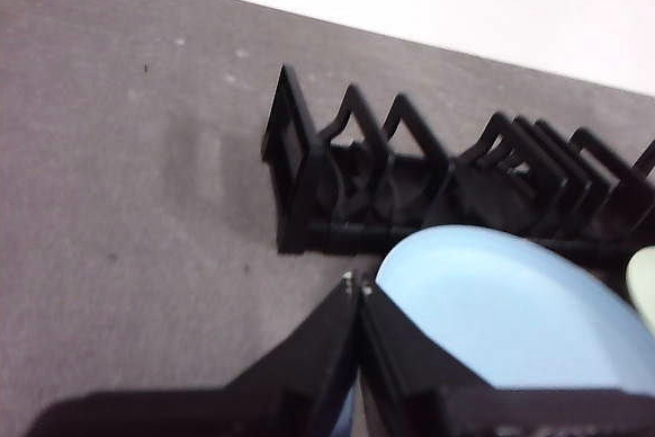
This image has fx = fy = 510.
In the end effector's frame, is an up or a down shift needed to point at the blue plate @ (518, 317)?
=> down
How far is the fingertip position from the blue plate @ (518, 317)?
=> 25.6 centimetres
